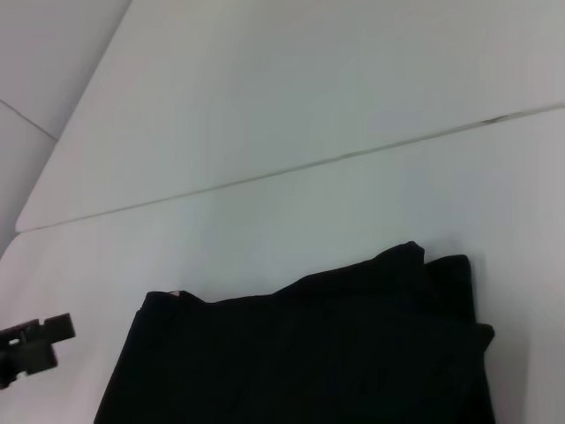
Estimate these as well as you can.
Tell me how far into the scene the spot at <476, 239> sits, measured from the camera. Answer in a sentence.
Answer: The estimated depth of the spot at <476, 239> from the camera is 12 inches.
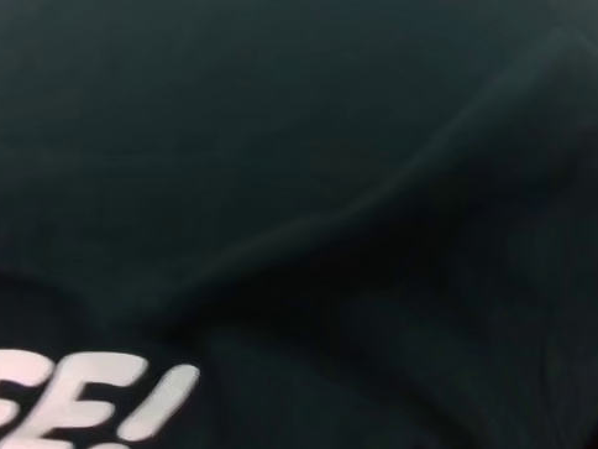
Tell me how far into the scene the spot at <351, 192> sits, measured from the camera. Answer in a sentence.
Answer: The estimated depth of the spot at <351, 192> from the camera is 12 inches.
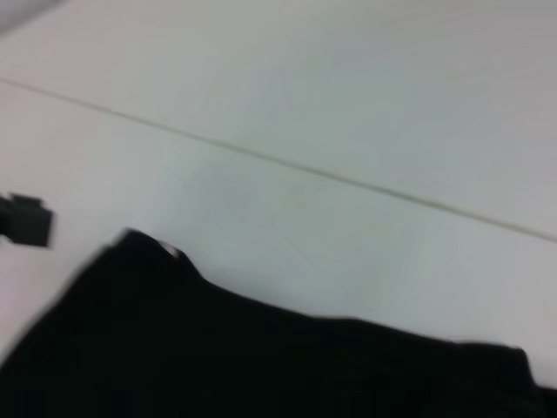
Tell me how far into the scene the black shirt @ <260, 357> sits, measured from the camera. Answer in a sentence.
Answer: The estimated depth of the black shirt @ <260, 357> from the camera is 10 inches.
